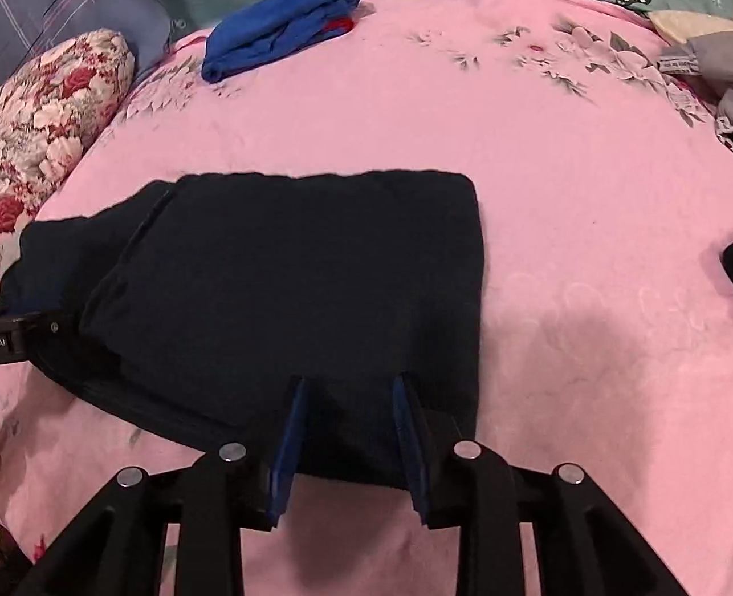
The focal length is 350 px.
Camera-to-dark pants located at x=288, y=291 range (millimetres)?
148 millimetres.
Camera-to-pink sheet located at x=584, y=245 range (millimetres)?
166 millimetres.
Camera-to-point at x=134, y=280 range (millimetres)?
161 millimetres.
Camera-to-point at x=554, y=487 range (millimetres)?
63 millimetres.
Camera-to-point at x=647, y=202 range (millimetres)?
172 millimetres.
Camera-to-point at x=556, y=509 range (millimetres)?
58 millimetres.
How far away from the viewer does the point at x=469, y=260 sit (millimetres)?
149 millimetres.
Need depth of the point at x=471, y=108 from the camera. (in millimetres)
252 millimetres.
